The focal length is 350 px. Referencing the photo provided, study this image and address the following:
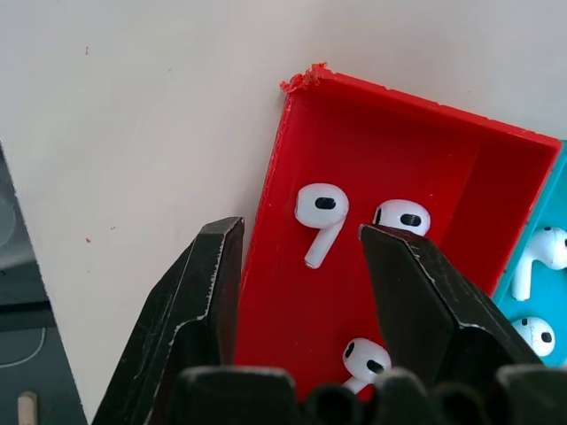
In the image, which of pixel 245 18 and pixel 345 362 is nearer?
pixel 245 18

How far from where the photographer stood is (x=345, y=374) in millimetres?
145

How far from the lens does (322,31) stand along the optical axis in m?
0.114

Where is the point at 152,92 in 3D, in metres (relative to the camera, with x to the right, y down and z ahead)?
(-0.042, -0.040, 0.116)

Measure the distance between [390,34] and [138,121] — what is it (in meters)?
0.089

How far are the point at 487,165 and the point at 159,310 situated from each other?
0.370 ft

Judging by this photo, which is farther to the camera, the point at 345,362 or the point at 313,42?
the point at 345,362

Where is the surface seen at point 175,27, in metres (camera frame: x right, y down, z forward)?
(-0.033, -0.060, 0.111)

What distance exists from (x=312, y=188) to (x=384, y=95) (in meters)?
0.039

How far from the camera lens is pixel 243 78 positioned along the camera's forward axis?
4.57 inches

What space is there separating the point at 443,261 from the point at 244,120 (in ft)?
0.255

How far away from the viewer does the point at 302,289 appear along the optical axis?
0.133 metres

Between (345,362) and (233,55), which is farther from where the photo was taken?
(345,362)

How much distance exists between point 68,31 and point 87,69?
0.040ft

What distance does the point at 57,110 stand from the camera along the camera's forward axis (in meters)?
0.114

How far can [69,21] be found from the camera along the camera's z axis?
0.108 metres

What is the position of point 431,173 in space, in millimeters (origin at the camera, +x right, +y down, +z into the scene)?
(55, -14, 125)

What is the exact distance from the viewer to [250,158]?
123 mm

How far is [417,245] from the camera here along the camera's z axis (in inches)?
3.08

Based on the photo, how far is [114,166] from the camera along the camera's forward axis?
12.1 cm

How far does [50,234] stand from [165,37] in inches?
3.14
